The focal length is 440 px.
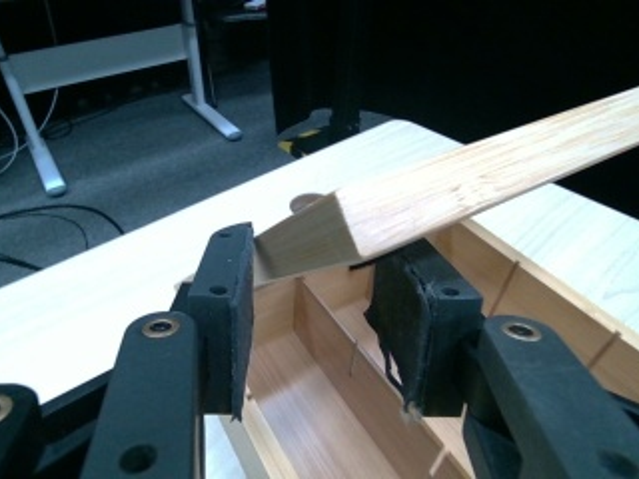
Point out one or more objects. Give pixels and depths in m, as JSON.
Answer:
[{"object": "lid", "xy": [496, 174], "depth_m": 0.093}]

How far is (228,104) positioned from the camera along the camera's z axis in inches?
91.03

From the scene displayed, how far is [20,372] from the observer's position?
1.003ft

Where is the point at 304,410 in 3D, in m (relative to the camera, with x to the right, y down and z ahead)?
(-0.011, 0.118, 0.298)

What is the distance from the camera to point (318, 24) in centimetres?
151.5

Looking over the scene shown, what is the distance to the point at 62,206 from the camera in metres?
1.548

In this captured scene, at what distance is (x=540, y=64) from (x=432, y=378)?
1187mm

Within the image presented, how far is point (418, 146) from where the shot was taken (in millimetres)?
600

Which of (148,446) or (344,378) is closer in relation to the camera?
(148,446)

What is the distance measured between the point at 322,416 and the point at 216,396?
0.236 meters

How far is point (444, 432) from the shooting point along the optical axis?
29.1cm

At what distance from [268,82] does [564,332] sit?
2518 millimetres

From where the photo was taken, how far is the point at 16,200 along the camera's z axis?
155.7 centimetres

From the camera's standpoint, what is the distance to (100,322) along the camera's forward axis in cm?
34.6

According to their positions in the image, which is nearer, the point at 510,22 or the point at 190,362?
the point at 190,362

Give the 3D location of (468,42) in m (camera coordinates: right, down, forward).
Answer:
(0.401, -0.536, 1.219)

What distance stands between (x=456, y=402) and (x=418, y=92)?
4.884 ft

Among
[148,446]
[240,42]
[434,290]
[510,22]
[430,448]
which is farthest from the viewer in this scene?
[240,42]
